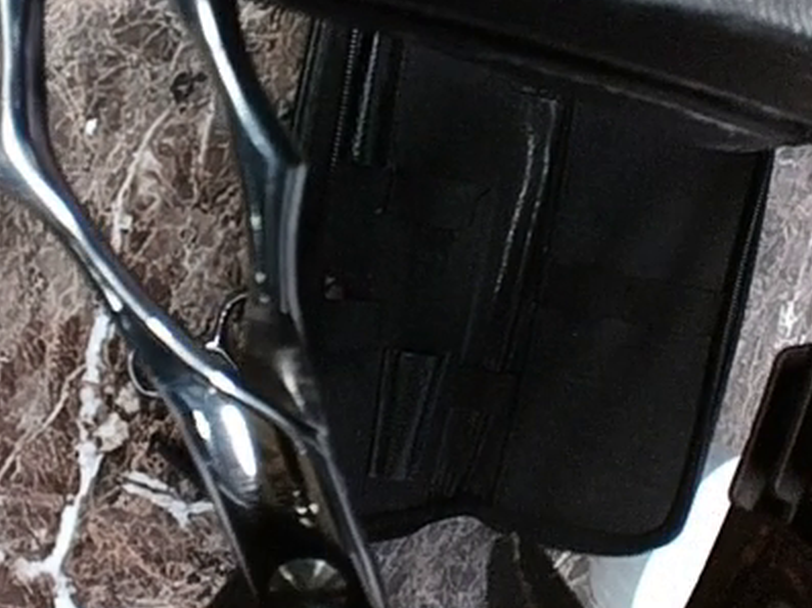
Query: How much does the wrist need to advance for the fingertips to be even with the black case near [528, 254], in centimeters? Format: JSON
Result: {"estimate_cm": 18.5}
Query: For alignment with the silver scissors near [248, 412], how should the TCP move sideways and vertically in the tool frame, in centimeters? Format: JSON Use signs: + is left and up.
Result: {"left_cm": 1.4, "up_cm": 4.1}
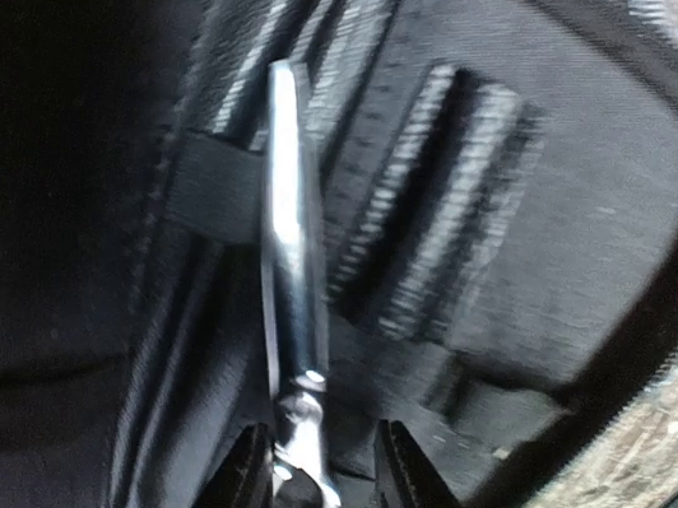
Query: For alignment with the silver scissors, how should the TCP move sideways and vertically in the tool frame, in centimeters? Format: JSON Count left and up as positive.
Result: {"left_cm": 0.6, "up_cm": 3.6}
